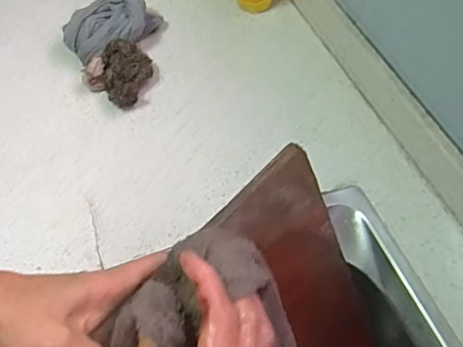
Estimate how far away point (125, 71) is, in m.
0.655
